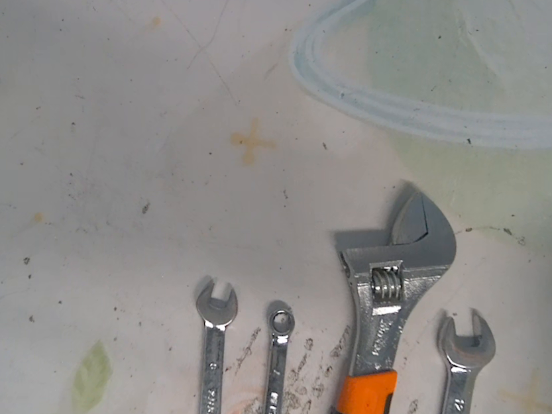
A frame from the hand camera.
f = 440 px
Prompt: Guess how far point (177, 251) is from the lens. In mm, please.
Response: The depth of point (177, 251) is 219 millimetres.

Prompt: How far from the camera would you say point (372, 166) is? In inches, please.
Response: Measured from the camera, point (372, 166) is 9.4 inches away.

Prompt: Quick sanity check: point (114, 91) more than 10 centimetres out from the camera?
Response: Yes.

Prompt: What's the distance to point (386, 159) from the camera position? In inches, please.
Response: The camera is separated from point (386, 159) by 9.4 inches.

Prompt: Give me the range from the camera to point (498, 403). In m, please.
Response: Measured from the camera, point (498, 403) is 0.222 metres away.

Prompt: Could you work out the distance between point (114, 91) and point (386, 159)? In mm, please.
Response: As the crow flies, point (114, 91) to point (386, 159) is 148 millimetres.

